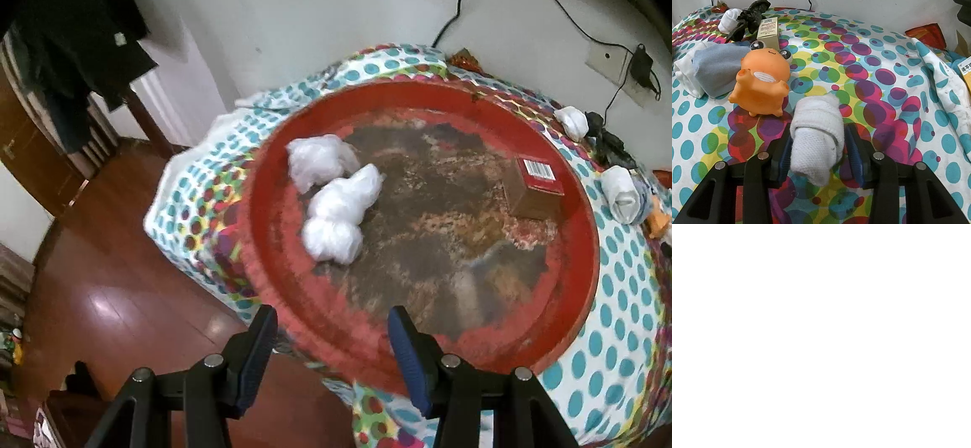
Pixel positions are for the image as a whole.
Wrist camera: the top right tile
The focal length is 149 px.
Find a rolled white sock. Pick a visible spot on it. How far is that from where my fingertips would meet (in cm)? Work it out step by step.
Where the fingertips would meet: pixel (821, 130), depth ≈ 12.9 cm
Rolled white sock: pixel (816, 136), depth ≈ 8.0 cm
Ahead = object depth - fingertip depth = 8.0 - 12.9 = -4.9 cm
Right of the fingertips ≈ -0.3 cm
Down from the fingertips ≈ -1.1 cm
Straight-line distance = √(ahead² + right² + down²) = √((-4.9)² + (-0.3)² + (-1.1)²) = 5.0 cm
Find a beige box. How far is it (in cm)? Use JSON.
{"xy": [769, 31], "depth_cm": 18.1}
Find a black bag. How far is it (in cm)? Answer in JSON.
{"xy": [753, 16], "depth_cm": 18.2}
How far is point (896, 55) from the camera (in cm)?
20.0
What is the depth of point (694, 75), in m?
0.11
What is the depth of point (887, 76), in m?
0.17
